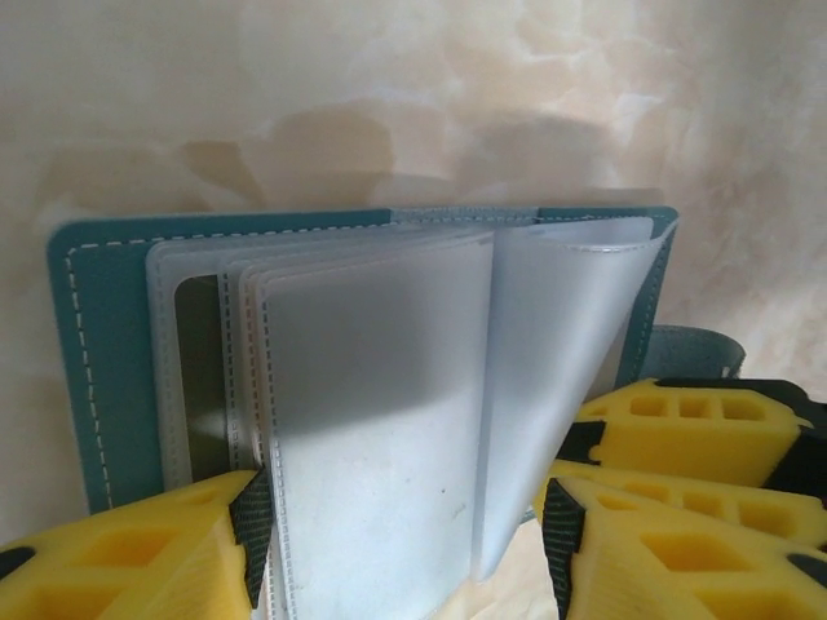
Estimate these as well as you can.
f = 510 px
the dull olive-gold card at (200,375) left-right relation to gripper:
Left.
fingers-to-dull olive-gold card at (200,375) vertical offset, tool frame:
Up: 25 millimeters.
